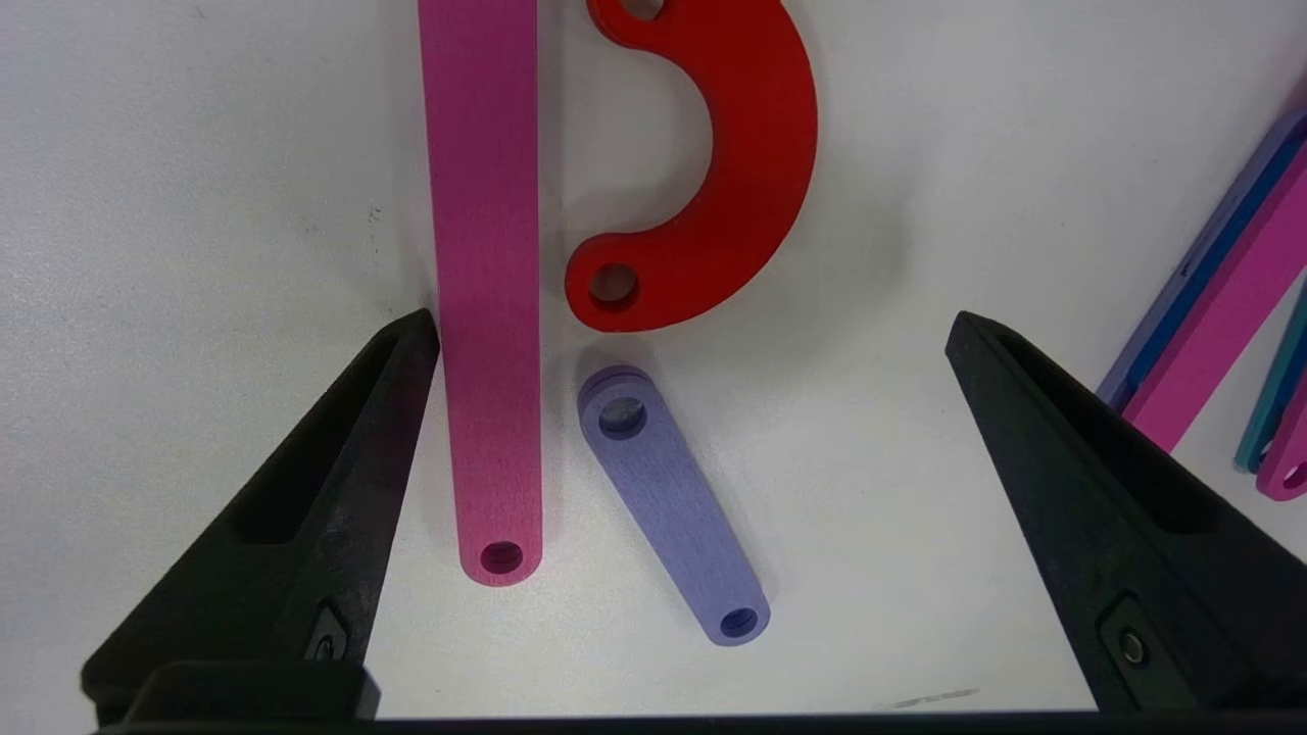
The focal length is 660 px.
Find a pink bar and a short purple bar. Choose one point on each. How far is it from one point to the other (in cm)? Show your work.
Pink bar: pixel (482, 306), depth ≈ 11.9 cm
Short purple bar: pixel (675, 511), depth ≈ 15.2 cm
Gap across the image ≈ 5.8 cm
Depth gap = 15.2 - 11.9 = 3.3 cm
Straight-line distance = sqrt(gap across the image^2 + depth gap^2) = sqrt(5.8^2 + 3.3^2) = 6.7 cm
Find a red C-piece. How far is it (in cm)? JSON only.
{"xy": [736, 184], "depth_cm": 12.4}
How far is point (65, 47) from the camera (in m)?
0.098
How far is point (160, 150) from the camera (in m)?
0.106
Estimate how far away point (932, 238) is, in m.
0.144
